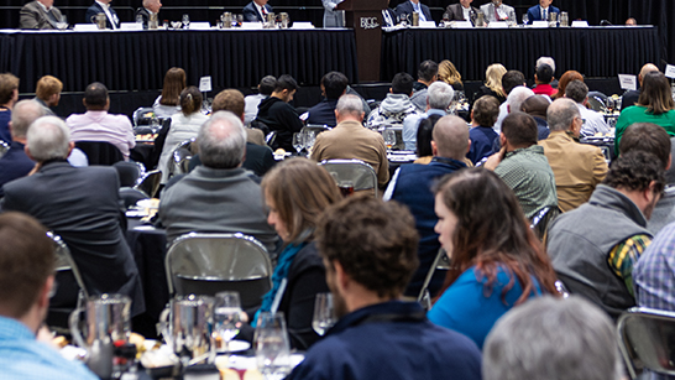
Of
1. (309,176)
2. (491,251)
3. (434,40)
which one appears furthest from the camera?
(434,40)

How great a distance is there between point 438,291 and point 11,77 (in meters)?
4.19

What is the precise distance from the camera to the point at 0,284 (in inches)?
97.6

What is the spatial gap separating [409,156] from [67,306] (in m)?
3.87

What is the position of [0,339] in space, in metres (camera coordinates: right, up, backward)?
(-0.68, -0.30, -2.43)

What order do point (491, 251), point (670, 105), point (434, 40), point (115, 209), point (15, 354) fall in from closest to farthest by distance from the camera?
point (15, 354)
point (491, 251)
point (115, 209)
point (670, 105)
point (434, 40)

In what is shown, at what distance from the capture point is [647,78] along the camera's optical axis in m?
8.02

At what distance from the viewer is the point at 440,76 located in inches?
483

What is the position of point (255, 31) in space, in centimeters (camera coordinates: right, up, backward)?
(-98, 189, -1416)

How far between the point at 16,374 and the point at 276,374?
1144 millimetres

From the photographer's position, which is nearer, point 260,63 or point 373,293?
point 373,293

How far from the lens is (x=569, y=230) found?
4158mm

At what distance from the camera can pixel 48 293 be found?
2620 mm

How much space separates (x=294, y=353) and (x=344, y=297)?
3.16 feet

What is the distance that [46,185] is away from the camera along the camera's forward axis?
5.33 m

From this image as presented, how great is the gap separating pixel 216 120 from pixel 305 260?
5.40 ft

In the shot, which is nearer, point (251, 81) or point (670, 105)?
point (670, 105)

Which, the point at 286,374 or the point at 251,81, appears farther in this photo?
the point at 251,81

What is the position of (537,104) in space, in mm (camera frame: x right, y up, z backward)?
(1400, 599, -8341)

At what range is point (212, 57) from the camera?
1390 cm

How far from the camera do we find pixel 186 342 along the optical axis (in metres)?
3.55

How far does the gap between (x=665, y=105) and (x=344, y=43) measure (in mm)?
7267

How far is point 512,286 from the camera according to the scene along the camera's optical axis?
331cm
